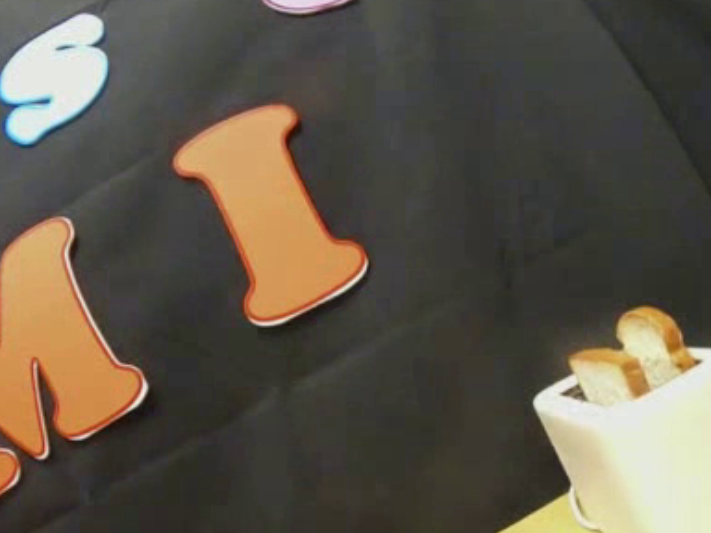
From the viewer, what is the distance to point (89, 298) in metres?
0.727

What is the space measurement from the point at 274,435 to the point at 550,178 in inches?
19.95

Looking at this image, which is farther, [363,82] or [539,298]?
[363,82]

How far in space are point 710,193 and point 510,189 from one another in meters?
0.280

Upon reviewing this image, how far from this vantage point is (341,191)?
2.490 ft

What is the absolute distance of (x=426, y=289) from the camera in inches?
28.71

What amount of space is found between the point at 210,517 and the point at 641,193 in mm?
736

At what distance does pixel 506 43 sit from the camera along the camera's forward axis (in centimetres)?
78.3

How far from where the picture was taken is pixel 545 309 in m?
0.713

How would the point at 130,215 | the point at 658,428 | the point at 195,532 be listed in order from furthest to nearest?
the point at 130,215
the point at 195,532
the point at 658,428

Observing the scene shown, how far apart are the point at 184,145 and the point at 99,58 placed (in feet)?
0.834

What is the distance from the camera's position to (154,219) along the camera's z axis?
750 millimetres

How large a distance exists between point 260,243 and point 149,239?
15.1cm

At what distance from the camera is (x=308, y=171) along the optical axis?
765 millimetres

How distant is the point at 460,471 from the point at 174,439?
0.365 m

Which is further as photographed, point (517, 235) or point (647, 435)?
point (517, 235)

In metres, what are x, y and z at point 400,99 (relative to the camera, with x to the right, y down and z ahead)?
(0.048, -0.259, 0.781)

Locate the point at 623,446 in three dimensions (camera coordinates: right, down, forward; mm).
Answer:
(163, 125, 322)

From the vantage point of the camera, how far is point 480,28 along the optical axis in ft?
2.602

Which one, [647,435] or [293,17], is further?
[293,17]

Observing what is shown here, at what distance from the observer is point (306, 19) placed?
81.7 cm

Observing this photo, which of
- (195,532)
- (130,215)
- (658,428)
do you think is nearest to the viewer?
(658,428)

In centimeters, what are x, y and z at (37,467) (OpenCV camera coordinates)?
(-45.4, 26.5, 68.6)
